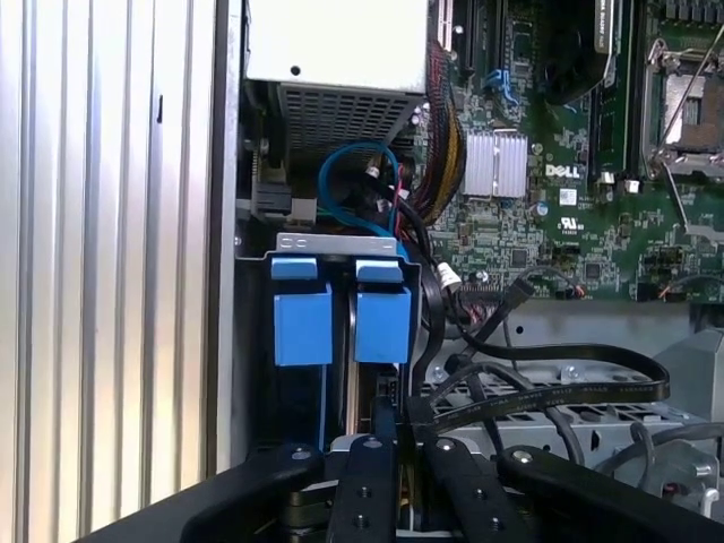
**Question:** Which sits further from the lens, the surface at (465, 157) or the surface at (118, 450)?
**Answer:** When the surface at (118, 450) and the surface at (465, 157) are compared by camera distance, the farther is the surface at (118, 450).

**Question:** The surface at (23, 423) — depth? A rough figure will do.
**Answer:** Along the camera's viewing axis, the surface at (23, 423) is 292 mm out.

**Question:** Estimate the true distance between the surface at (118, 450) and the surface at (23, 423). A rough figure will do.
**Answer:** distance from the surface at (118, 450) to the surface at (23, 423) is roughly 62 mm

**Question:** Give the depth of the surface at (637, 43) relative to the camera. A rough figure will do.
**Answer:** The estimated depth of the surface at (637, 43) from the camera is 317 mm.

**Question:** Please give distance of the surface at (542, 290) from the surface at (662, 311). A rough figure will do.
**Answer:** The distance separating the surface at (542, 290) and the surface at (662, 311) is roughly 109 mm.

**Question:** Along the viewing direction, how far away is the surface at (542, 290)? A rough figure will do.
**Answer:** The camera is separated from the surface at (542, 290) by 319 mm.

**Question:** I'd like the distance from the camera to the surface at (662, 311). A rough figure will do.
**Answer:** The photo places the surface at (662, 311) at a depth of 345 mm.

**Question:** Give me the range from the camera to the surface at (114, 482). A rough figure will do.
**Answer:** The range from the camera to the surface at (114, 482) is 303 mm.

